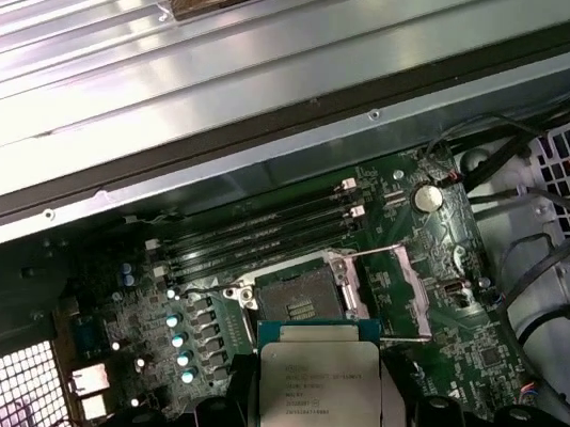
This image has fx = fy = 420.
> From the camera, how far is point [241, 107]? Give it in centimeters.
35.1 centimeters from the camera.
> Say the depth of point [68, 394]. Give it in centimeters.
It's roughly 28.3 centimeters from the lens.
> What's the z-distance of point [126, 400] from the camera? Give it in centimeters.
It's 30.9 centimeters away.
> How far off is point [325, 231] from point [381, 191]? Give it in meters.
Around 0.052 meters.
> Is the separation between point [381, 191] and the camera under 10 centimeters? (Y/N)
N
